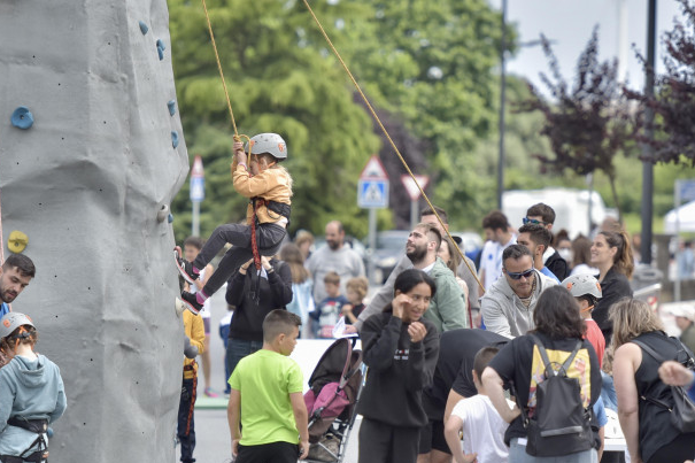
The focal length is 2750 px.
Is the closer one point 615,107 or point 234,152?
point 234,152

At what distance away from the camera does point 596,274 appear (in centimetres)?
2371

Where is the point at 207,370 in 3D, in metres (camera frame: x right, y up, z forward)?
(-1.65, -1.63, 32.31)

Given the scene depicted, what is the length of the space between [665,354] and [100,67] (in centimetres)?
470

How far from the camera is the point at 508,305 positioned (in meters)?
18.0

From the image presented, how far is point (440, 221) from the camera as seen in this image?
2067 centimetres

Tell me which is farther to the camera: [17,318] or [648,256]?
[648,256]

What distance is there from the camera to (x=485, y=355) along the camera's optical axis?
1517cm

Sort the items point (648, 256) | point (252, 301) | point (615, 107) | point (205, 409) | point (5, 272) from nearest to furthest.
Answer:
1. point (5, 272)
2. point (252, 301)
3. point (205, 409)
4. point (648, 256)
5. point (615, 107)

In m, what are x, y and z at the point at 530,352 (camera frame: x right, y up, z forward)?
(0.90, -0.59, 13.58)

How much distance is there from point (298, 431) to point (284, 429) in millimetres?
184

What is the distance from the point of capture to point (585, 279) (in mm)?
17903

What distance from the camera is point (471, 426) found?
587 inches

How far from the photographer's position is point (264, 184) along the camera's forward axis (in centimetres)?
1934

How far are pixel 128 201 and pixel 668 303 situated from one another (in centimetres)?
4889

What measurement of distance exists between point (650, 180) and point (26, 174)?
22149mm

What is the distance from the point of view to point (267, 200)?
19.7m

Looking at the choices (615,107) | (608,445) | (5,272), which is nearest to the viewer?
(5,272)

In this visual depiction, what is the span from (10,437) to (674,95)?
20.6 m

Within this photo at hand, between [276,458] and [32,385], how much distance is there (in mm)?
1456

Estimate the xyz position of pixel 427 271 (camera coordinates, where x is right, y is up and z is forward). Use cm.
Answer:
(51, -25, 1734)

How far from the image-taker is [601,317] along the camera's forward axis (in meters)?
20.0

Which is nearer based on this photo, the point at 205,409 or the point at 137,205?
the point at 137,205
